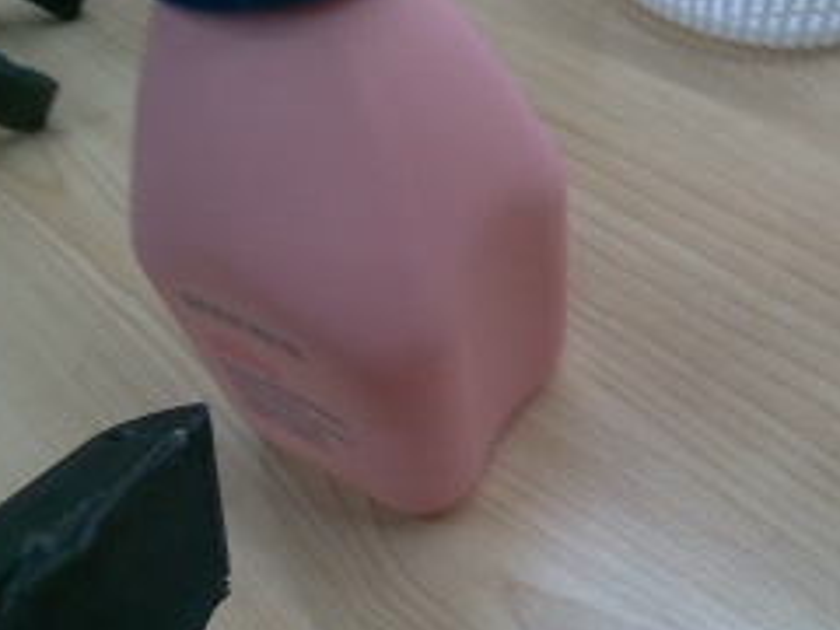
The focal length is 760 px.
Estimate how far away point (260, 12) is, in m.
0.101
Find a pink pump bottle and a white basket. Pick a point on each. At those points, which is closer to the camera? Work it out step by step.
Pink pump bottle: at (351, 176), depth ≈ 11.1 cm
White basket: at (754, 5), depth ≈ 26.4 cm
Depths: 11.1 < 26.4
Answer: pink pump bottle
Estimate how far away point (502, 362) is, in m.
0.163
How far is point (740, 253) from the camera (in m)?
0.221
